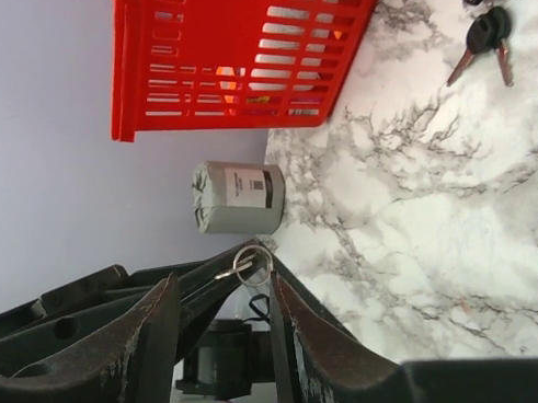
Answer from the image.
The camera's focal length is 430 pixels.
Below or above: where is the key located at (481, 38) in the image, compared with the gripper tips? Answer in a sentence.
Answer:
The key located at (481, 38) appears above the gripper tips in the image.
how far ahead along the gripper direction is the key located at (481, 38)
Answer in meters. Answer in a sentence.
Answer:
The axial distance from the jaws to the key located at (481, 38) is 0.195 m.
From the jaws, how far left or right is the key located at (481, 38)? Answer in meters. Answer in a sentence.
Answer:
The arm's lateral step to align the jaws with the key located at (481, 38) is 0.165 m to the right.
